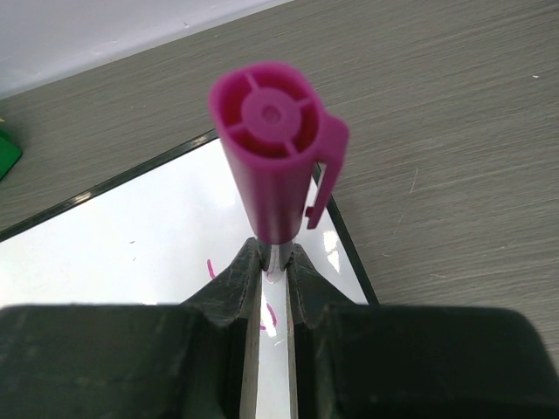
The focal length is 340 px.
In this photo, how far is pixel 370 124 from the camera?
37.1cm

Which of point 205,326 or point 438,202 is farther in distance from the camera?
point 438,202

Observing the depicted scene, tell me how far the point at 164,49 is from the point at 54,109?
19.5 cm

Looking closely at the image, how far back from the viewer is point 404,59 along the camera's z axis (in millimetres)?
390

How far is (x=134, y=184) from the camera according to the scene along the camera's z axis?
0.611 ft

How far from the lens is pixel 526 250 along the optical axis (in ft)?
0.947

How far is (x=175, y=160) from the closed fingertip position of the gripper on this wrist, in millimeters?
78

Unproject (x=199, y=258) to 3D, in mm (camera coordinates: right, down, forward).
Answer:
(-46, 28, 193)

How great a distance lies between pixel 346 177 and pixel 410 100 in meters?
0.112

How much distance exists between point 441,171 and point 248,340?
1.024 ft

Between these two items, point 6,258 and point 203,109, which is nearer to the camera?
point 6,258

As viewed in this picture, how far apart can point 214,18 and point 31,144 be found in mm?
331

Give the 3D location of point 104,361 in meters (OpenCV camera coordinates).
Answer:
(-0.016, 0.014, 0.031)

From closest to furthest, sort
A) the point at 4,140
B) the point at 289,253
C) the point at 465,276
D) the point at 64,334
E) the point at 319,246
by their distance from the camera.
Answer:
the point at 64,334 < the point at 289,253 < the point at 319,246 < the point at 465,276 < the point at 4,140

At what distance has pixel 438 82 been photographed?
14.49 inches

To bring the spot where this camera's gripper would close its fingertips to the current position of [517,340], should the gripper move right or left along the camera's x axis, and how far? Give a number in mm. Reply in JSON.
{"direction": "right", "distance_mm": 26}

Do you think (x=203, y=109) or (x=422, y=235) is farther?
(x=203, y=109)

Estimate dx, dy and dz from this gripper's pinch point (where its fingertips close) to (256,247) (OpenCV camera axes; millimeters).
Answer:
(-7, -3, -17)

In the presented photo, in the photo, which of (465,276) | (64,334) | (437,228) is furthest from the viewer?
(437,228)

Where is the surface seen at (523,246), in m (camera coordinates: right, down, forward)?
(0.208, 0.032, 0.290)

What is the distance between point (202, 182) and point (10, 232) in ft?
0.377

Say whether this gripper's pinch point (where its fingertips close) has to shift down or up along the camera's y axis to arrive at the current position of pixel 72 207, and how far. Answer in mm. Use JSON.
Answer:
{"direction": "up", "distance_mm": 19}

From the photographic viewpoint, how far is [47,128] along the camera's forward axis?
1.668 ft

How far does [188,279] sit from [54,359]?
0.554 feet

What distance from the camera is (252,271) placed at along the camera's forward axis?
0.106 metres

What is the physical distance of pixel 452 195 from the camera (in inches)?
12.64

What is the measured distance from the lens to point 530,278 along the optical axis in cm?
28.1
